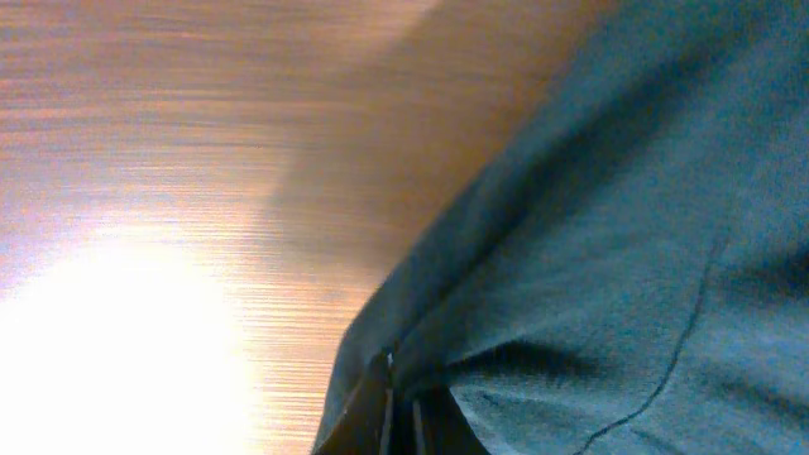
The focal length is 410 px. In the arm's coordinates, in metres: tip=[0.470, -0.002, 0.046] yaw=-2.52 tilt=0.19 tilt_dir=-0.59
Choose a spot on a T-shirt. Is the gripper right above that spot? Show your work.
T-shirt: pixel (594, 298)
Spot straight below the gripper: (411, 286)
Offset right in the image ≈ 0.065 m
Offset up in the image ≈ -0.004 m
Image right, in the arm's axes = (cos(yaw), sin(yaw)) = (cos(-2.52), sin(-2.52)) = (-0.813, -0.582)
Image up, in the arm's axes = (-sin(yaw), cos(yaw)) = (0.582, -0.813)
Move = offset right × image right + offset up × image up = 0.065 × (-0.813, -0.582) + (-0.004) × (0.582, -0.813) = (-0.055, -0.035) m
Goal = tip + move = (0.470, -0.002) + (-0.055, -0.035) = (0.415, -0.037) m
Length of the move = √((-0.055)² + (-0.035)²) = 0.065 m
Lined up (within 0.02 m)? 0.065 ≥ 0.02, so no
